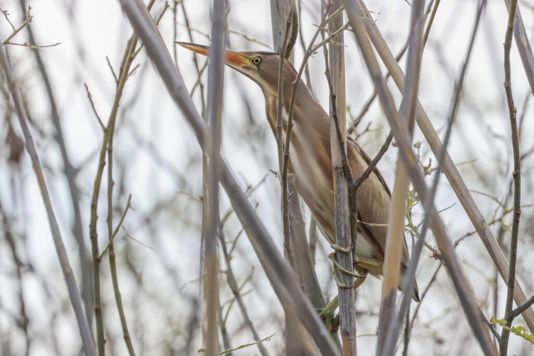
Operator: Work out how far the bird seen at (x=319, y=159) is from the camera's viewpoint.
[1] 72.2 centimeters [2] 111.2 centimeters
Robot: [1] 72.2 centimeters
